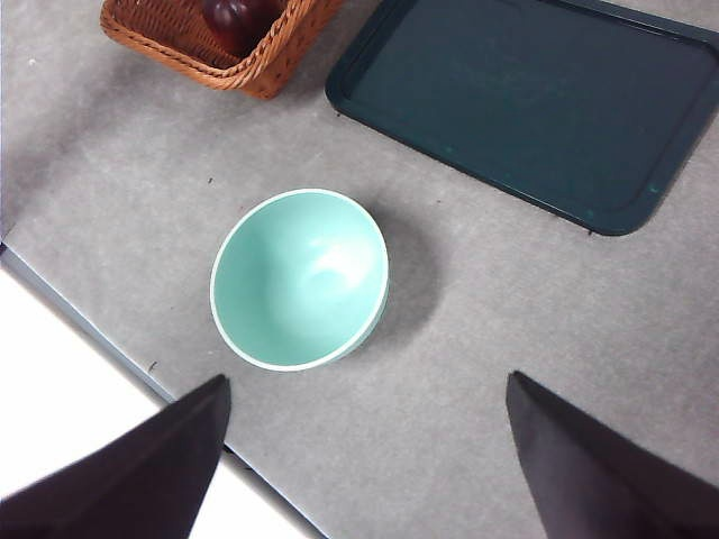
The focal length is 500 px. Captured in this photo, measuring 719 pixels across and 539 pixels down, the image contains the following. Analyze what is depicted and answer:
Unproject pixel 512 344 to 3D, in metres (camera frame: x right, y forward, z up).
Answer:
(0.092, 0.323, -0.049)

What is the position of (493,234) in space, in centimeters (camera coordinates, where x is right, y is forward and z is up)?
(8.6, 35.0, 2.3)

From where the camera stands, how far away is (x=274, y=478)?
33.8 centimetres

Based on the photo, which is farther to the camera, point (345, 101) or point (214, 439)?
point (345, 101)

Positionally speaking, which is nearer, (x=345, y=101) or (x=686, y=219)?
(x=686, y=219)

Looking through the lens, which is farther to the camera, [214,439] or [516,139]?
[516,139]

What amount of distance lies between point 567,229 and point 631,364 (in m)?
0.09

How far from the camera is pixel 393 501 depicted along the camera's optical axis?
31.3 cm

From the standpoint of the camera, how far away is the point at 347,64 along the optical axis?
1.394ft

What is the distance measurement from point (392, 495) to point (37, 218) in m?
0.40

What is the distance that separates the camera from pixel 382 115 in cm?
40.0

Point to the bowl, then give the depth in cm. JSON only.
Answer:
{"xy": [300, 277], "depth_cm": 37.3}

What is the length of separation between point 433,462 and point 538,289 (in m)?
0.13

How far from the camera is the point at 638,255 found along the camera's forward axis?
0.32 metres

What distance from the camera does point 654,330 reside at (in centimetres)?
30.4

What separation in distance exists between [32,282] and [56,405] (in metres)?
0.12

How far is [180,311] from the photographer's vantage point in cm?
39.9

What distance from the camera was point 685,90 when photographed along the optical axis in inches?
13.40
